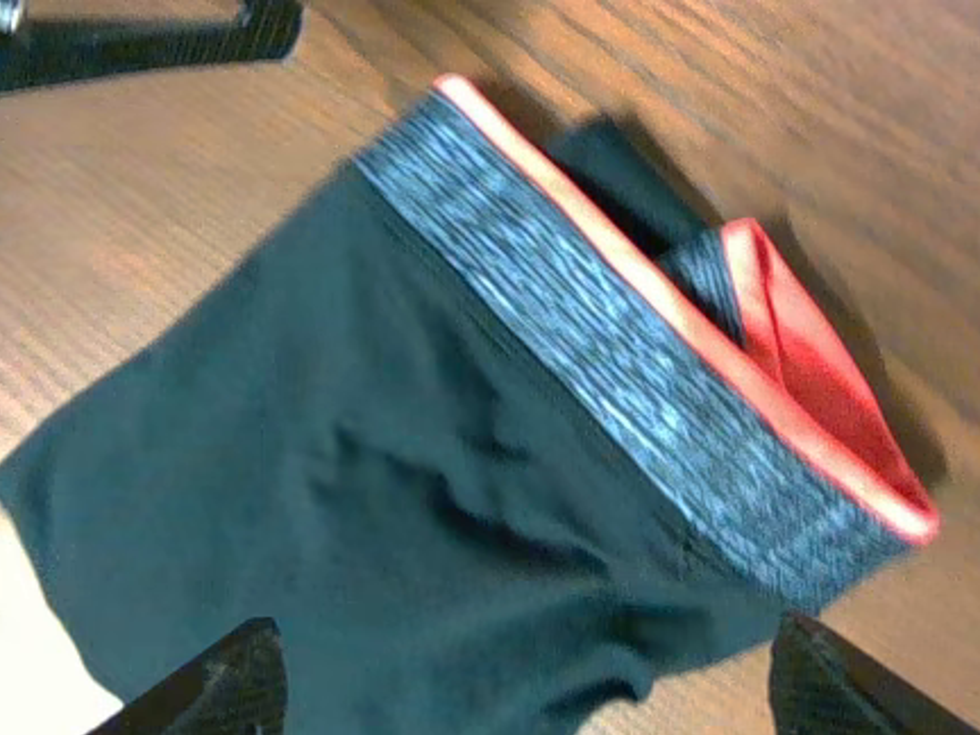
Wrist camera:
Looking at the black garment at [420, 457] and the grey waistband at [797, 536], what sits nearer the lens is the grey waistband.
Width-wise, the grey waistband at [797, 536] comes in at 1.3 inches.
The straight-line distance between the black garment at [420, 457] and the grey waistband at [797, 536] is 4.7 inches.
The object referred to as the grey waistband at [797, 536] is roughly 7.7 inches long.
